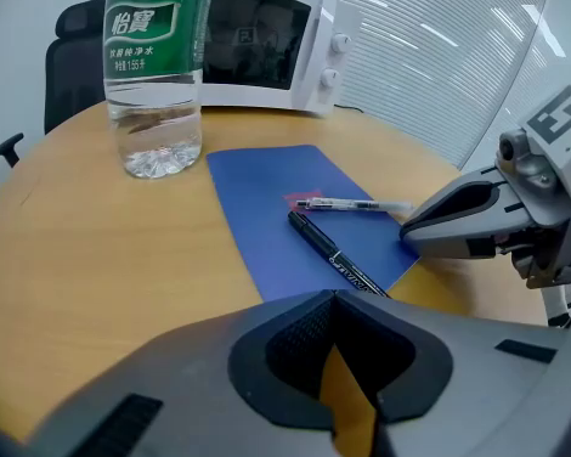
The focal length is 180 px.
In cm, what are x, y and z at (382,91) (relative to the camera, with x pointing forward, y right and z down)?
(61.6, 41.7, -62.5)

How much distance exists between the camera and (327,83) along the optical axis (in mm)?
300

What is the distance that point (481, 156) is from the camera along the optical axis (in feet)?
2.193

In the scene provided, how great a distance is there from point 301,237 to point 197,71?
169 millimetres

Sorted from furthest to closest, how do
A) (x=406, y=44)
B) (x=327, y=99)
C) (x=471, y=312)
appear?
(x=406, y=44) → (x=327, y=99) → (x=471, y=312)

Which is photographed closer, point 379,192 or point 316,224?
point 316,224

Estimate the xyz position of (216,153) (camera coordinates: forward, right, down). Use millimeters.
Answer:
(206, -83, -85)

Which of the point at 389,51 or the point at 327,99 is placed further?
the point at 389,51

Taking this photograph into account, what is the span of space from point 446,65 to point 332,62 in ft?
2.498

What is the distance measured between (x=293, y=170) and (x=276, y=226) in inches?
3.44

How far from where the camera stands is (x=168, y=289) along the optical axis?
10.7 centimetres

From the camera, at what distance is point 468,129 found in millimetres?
599

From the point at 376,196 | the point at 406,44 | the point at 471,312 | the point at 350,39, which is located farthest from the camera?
the point at 406,44

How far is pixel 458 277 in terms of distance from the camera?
0.431 feet

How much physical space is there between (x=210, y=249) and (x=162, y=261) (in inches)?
1.33

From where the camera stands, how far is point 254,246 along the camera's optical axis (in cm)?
13.5

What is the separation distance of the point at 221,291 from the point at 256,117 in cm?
31.3

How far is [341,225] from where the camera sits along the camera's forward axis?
159 millimetres

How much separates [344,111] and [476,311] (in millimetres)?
636

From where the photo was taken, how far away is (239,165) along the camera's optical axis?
0.196 metres

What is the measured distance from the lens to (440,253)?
11.4 centimetres

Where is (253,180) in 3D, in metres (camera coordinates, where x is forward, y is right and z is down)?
(0.183, -0.033, -0.048)
